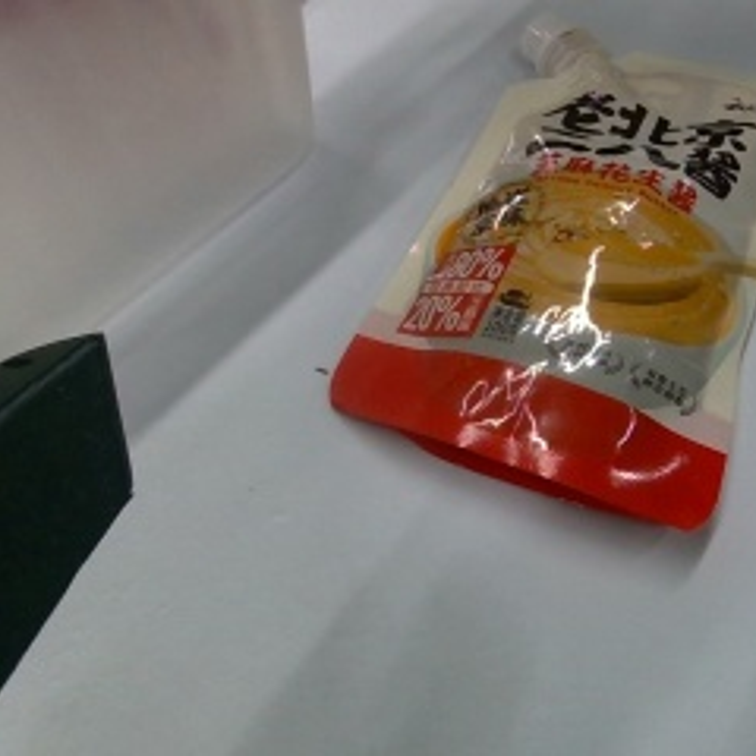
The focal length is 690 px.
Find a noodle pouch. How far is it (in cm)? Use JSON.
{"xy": [543, 354], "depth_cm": 15.3}
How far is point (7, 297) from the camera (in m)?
0.166
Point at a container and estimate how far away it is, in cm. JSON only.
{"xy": [7, 146], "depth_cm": 14.2}
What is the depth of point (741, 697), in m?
0.129
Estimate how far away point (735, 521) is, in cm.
14.8
